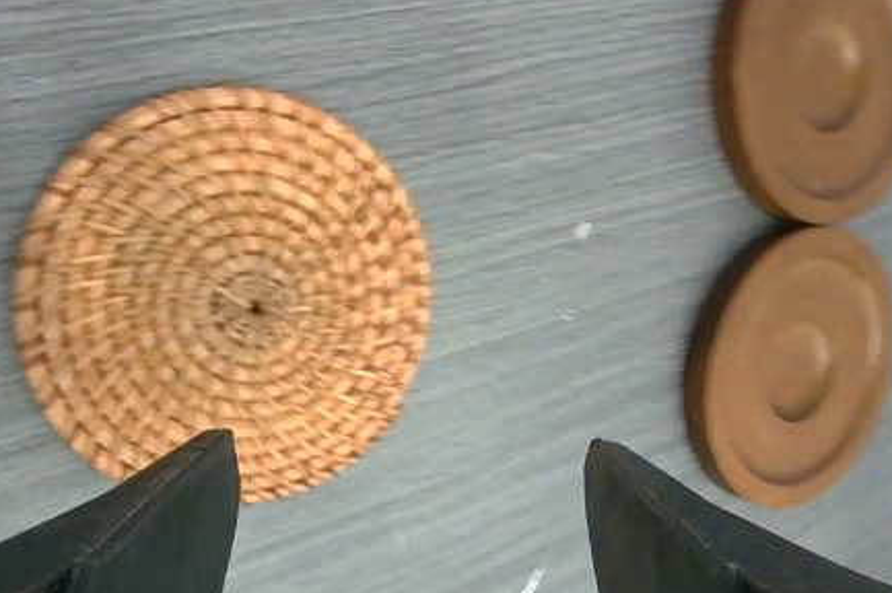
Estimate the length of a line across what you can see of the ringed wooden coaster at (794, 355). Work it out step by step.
Real size ≈ 10.6 cm
Edges: (747, 498), (837, 229)
Size in pixels = √((837 - 747)² + (498 - 229)²) = 284 px
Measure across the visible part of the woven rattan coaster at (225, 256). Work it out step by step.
Real size ≈ 10.5 cm
Edges: (18, 255), (426, 325)
Size in pixels = √((426 - 18)² + (325 - 255)²) = 414 px
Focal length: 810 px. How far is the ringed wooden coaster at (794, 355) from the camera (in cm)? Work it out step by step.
Distance = focal length · real size / size in pixels = 810 · 10.6 / 284 = 30.2 cm
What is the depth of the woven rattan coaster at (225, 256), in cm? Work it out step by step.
Distance = focal length · real size / size in pixels = 810 · 10.5 / 414 = 20.5 cm
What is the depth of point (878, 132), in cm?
30.6
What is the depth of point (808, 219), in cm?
29.4
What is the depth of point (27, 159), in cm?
17.9
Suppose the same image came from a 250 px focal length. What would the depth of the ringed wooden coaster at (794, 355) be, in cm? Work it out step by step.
Distance = focal length · real size / size in pixels = 250 · 10.6 / 284 = 9.3 cm
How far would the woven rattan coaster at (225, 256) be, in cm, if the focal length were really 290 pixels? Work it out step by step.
Distance = focal length · real size / size in pixels = 290 · 10.5 / 414 = 7.4 cm
